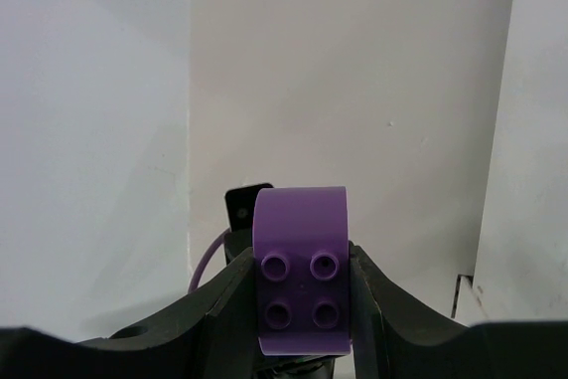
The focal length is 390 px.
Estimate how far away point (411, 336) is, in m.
0.064
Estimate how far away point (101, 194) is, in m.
0.857
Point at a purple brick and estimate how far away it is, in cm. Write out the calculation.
Position in the image: (301, 228)
Endpoints: (299, 188), (303, 354)
Apparent size = sqrt((303 - 299)**2 + (354 - 188)**2) = 166 px
Physical size ~ 5.5 cm
Distance from the camera = focal length * physical size / apparent size = 390 * 5.5 / 166 = 12.9 cm
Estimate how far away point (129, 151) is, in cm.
82.9
